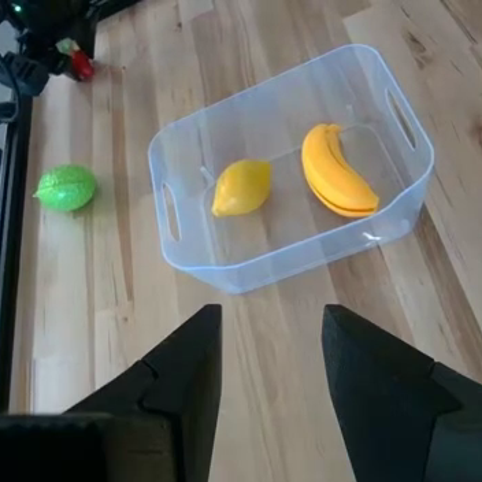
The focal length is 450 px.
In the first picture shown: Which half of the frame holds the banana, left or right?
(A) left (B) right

B

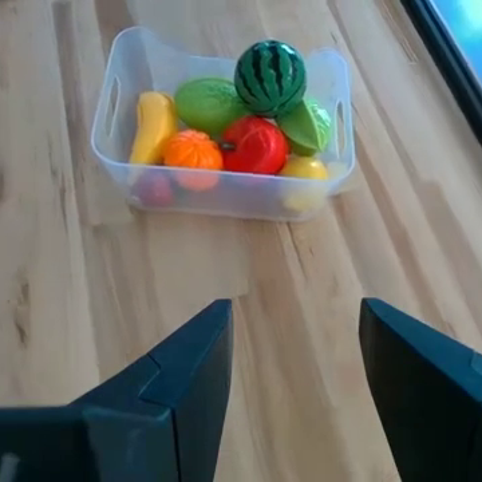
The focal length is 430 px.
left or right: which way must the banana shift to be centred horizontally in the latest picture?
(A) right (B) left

A

